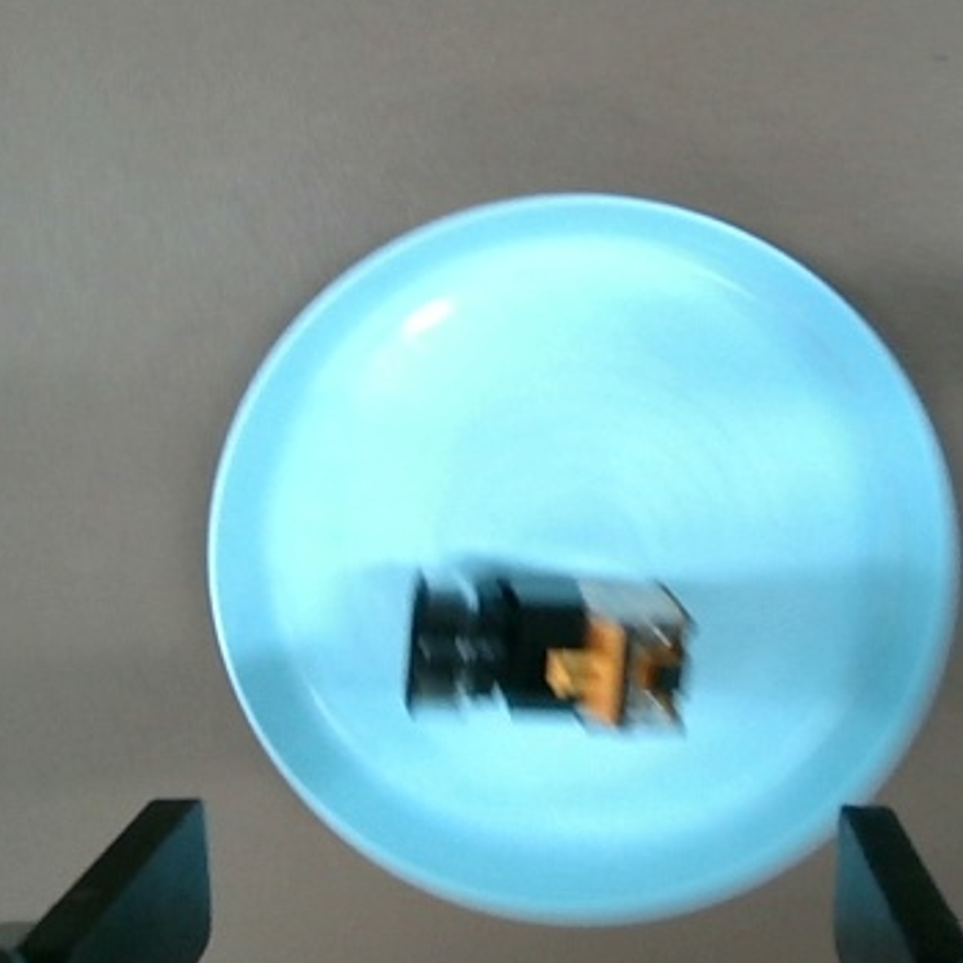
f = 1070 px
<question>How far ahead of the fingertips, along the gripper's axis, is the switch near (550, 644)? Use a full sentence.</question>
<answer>Only counting the approach direction, the switch near (550, 644) is forward of the fingertip plane by 85 mm.</answer>
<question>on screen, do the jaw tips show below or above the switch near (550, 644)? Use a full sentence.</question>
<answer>In the frame, the jaw tips are below the switch near (550, 644).</answer>
